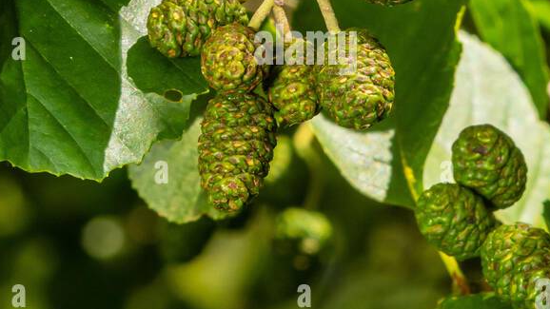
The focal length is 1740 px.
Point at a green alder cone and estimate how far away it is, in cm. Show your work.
Location: (235, 148)
Edge pixels: (225, 212), (245, 91)
Size in pixels = sqrt((245 - 225)^2 + (212 - 91)^2) = 123 px
Physical size ≈ 1.7 cm
Distance = focal length * physical size / size in pixels = 1740 * 1.7 / 123 = 24.0 cm
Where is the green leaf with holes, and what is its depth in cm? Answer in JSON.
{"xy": [45, 29], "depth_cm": 25.8}
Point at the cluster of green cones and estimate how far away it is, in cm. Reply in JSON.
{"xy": [290, 80], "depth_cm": 24.9}
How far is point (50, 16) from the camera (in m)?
0.258
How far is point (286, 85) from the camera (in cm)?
24.8
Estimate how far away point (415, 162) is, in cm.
29.7
